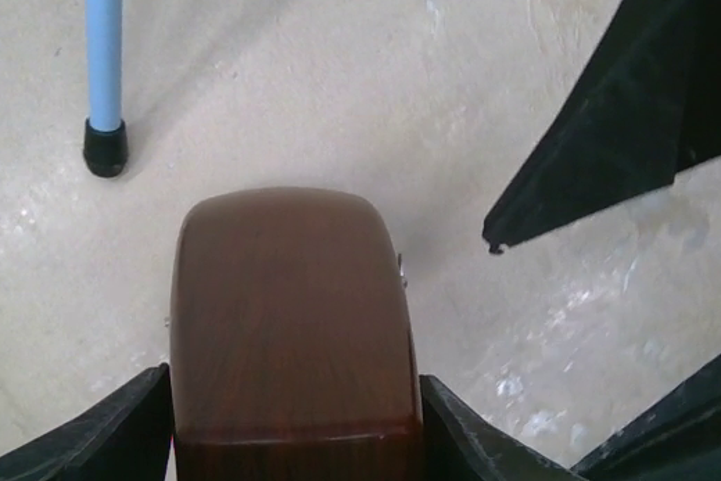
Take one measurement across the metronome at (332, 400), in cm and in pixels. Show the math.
True size ≈ 4.6 cm
Edge pixels: (174, 408), (419, 396)
Size in pixels = sqrt((419 - 174)^2 + (408 - 396)^2) = 245 px
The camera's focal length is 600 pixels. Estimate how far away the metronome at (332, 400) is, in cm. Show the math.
Distance = focal length * true size / size in pixels = 600 * 4.6 / 245 = 11.3 cm
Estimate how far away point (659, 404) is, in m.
0.297
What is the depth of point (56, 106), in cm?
28.5
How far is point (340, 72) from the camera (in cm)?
29.1
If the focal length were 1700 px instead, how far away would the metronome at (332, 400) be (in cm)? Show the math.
Distance = focal length * true size / size in pixels = 1700 * 4.6 / 245 = 31.9 cm
